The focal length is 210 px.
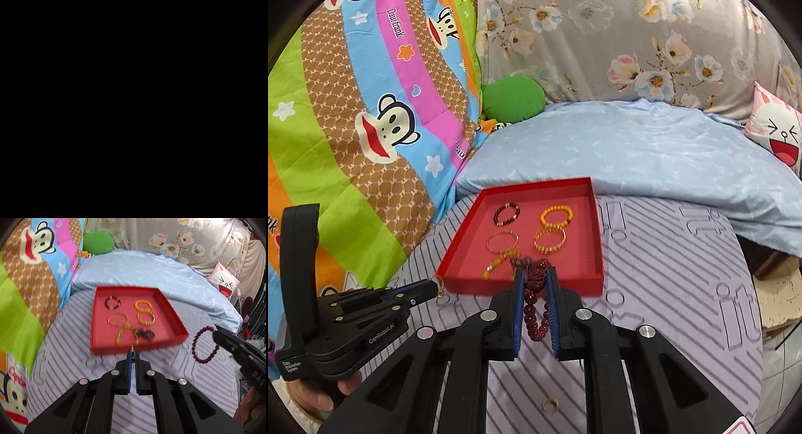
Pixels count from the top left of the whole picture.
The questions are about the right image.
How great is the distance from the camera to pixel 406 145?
434mm

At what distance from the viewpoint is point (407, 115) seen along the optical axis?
17.37 inches

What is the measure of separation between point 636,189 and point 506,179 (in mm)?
300

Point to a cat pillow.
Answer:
(779, 137)

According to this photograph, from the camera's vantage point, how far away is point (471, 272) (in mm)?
337

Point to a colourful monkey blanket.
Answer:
(368, 133)

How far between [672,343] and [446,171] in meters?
0.62

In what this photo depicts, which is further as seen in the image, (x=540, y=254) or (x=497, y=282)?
(x=540, y=254)

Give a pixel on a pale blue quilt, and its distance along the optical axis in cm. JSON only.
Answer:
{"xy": [635, 150], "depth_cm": 49.1}

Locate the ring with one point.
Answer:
(440, 290)

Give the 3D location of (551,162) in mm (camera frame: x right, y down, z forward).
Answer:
(40, -157, 507)

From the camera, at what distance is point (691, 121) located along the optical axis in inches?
25.24

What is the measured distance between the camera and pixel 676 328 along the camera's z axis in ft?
0.63

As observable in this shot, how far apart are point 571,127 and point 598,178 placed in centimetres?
39.6

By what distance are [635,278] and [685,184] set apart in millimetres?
253

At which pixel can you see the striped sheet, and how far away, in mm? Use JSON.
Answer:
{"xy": [669, 284], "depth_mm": 239}

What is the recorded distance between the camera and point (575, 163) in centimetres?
48.4

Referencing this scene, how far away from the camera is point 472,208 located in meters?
0.41

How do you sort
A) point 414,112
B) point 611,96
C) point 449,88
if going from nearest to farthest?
point 414,112
point 449,88
point 611,96

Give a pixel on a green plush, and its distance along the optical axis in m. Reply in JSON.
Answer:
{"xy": [514, 98], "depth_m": 0.899}

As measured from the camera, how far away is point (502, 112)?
89.9 centimetres

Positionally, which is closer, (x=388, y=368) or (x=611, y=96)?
(x=388, y=368)

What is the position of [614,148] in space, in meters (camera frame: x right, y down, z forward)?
(0.219, -0.212, 0.517)
